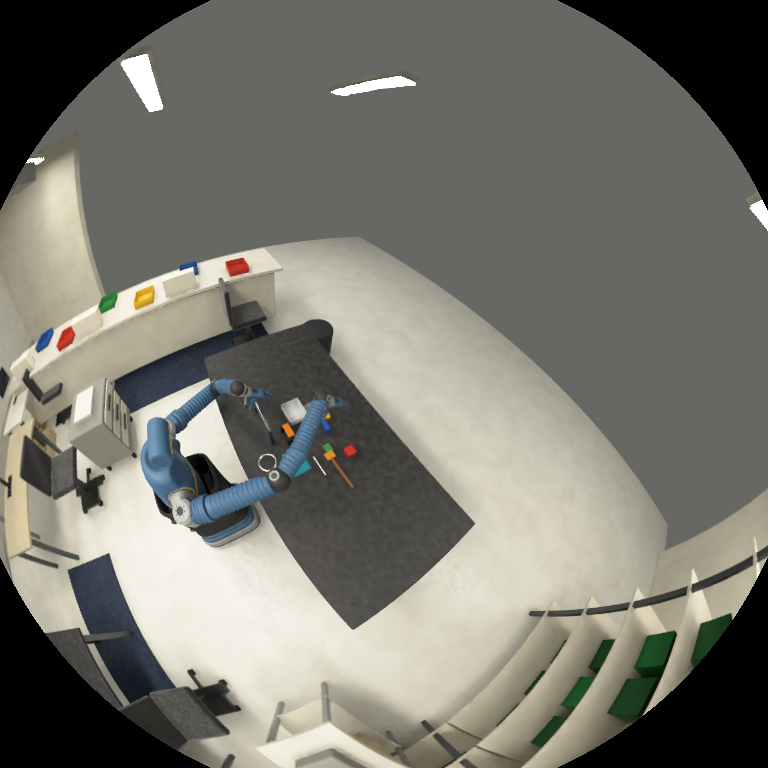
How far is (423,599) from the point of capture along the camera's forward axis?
1.581 meters

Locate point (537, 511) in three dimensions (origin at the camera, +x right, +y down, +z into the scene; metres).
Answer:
(1.778, 1.477, 2.309)

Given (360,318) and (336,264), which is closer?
(360,318)

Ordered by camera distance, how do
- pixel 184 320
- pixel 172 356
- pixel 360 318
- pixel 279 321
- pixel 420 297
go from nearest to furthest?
pixel 184 320, pixel 172 356, pixel 279 321, pixel 360 318, pixel 420 297

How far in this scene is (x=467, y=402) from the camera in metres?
3.187

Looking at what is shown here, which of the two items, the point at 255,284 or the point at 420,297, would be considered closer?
the point at 255,284

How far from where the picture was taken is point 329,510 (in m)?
1.292

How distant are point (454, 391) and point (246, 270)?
3058 millimetres

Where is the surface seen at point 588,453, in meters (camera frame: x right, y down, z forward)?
(3.319, 1.128, 3.074)

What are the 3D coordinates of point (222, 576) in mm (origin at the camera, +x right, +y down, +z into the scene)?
(-1300, 1549, 1328)

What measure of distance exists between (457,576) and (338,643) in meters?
1.187

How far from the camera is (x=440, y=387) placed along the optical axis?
3253mm

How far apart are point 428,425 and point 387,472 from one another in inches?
54.04

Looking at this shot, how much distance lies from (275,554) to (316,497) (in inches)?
36.28

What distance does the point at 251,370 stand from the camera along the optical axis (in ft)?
5.890

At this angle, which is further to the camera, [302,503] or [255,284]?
[255,284]

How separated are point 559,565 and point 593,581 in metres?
0.781

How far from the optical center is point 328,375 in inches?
76.39

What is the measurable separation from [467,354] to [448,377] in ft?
2.455

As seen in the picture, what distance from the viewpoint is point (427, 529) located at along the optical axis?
1.328 m

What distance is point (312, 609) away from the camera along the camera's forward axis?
4.490ft

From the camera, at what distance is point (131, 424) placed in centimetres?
182.4

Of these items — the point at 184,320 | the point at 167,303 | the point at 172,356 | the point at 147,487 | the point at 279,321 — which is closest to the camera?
the point at 147,487
